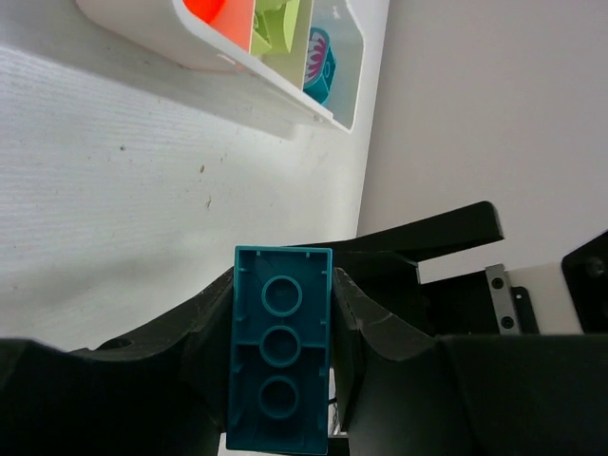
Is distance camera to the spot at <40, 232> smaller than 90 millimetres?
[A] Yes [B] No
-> [B]
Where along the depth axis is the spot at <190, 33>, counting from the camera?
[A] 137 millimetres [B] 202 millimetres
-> [A]
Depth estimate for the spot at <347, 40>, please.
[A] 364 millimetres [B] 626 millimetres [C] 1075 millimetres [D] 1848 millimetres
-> [A]
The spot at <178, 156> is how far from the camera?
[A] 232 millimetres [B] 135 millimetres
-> [A]
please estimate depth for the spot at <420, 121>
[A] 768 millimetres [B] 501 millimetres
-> [A]
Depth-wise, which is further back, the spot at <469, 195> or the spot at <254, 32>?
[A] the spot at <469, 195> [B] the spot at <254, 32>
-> [A]
